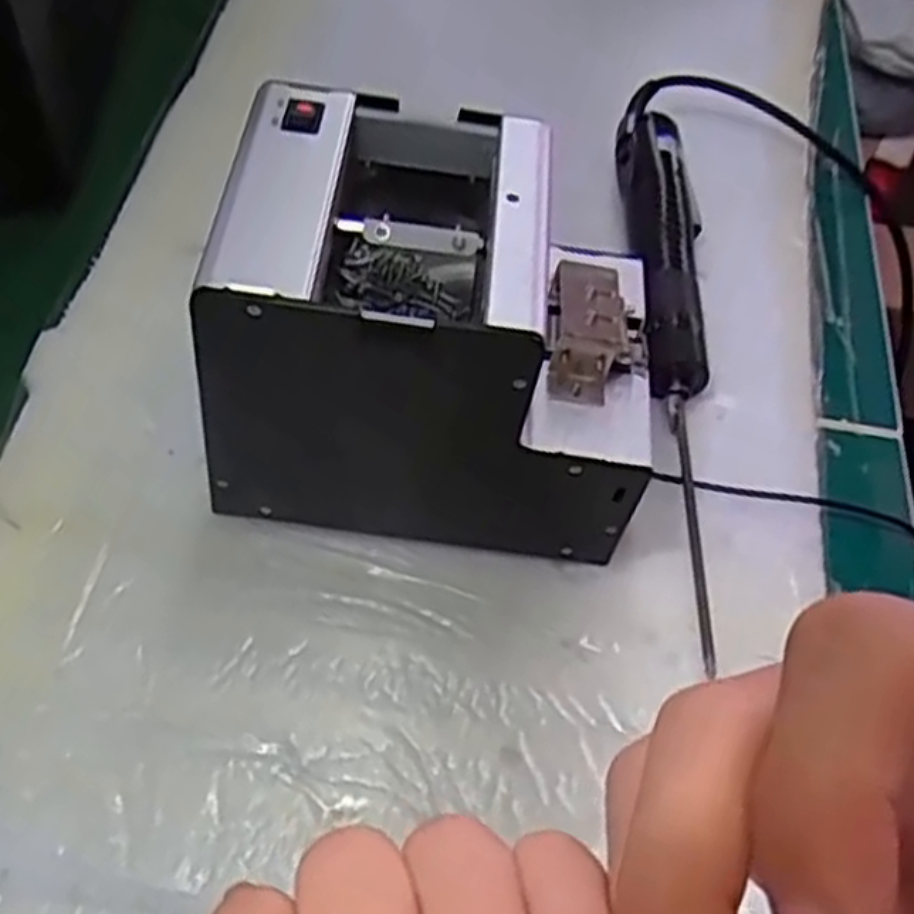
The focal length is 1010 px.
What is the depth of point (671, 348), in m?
0.501
